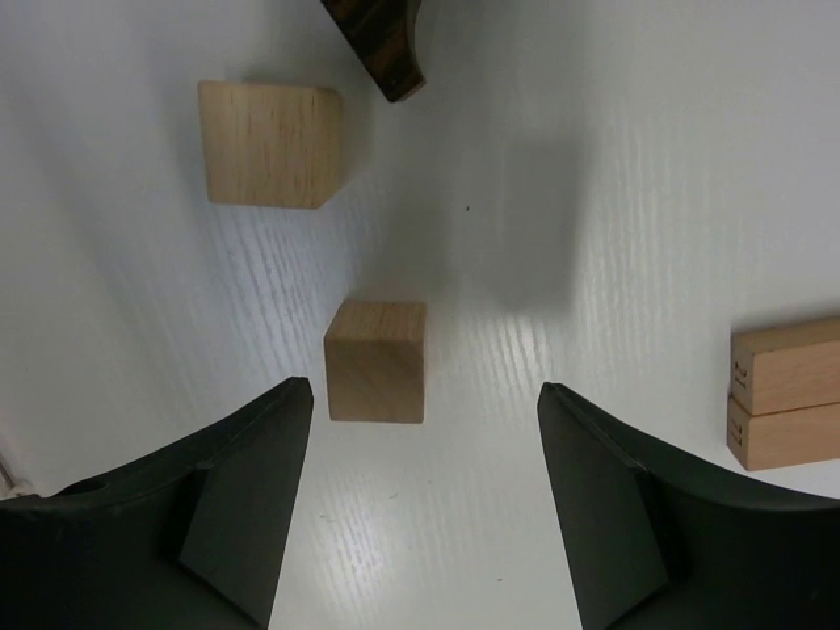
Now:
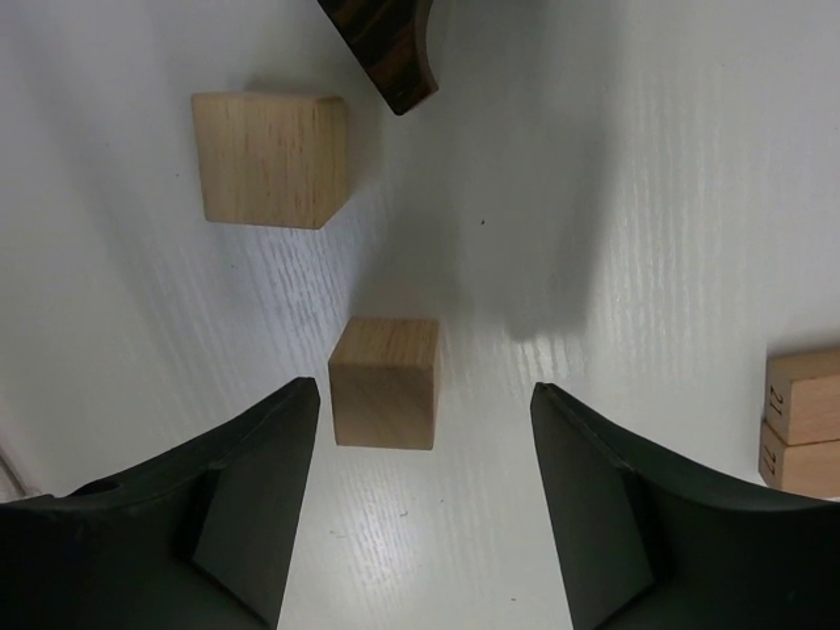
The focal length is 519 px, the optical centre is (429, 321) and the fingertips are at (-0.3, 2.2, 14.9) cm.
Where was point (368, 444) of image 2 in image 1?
[361, 418]
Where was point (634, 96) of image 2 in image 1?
[606, 93]
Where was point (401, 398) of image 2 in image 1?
[393, 372]
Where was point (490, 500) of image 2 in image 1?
[476, 479]
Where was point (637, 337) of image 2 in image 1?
[612, 317]
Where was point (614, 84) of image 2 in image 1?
[588, 82]
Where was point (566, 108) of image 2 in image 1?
[544, 103]
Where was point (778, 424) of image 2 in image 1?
[743, 397]
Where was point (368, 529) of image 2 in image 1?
[358, 513]
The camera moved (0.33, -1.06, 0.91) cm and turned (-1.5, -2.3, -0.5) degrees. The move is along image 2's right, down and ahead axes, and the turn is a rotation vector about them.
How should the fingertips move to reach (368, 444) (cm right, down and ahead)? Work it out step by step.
Same point in image 1: (361, 418)
Lens distortion: small
With the camera's turn undone = (361, 418) rotated by (1.5, 2.3, 0.5) degrees = (382, 403)
Disparity in y = 403 - 444 = -41 px
Pixels from centre = 403 - 321 = 82 px
Depth = (focal length * move down - pixels from centre * move ahead) / disparity = (519 * (-1.06) - 82 * 0.91) / (-41) = (-550.14 - 74.62) / (-41) = -624.76 / (-41) = 15.2 cm
Right of the camera = (x - centre x) * depth / focal length = (368 - 429) * 15.2 / 519 = -1.8 cm
Down from the camera = (y - centre y) * depth / focal length = (444 - 321) * 15.2 / 519 = 3.6 cm
Offset = (right, down, depth) - fingertips = (-1.8, 3.6, 15.2) - (-0.3, 2.2, 14.9) = (-1.5, 1.4, 0.3) cm
Is that point where the fingertips would close? maybe
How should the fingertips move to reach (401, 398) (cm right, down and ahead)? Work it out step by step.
Same point in image 1: (393, 372)
Lens distortion: small
With the camera's turn undone = (393, 372) rotated by (1.5, 2.3, 0.5) degrees = (414, 358)
Disparity in y = 358 - 398 = -40 px
Pixels from centre = 358 - 321 = 37 px
Depth = (focal length * move down - pixels from centre * move ahead) / disparity = (519 * (-1.06) - 37 * 0.91) / (-40) = (-550.14 - 33.67) / (-40) = -583.81 / (-40) = 14.6 cm
Right of the camera = (x - centre x) * depth / focal length = (401 - 429) * 14.6 / 519 = -0.8 cm
Down from the camera = (y - centre y) * depth / focal length = (398 - 321) * 14.6 / 519 = 2.2 cm
Offset = (right, down, depth) - fingertips = (-0.8, 2.2, 14.6) - (-0.3, 2.2, 14.9) = (-0.5, 0.0, -0.3) cm
Is that point where the fingertips would close? yes
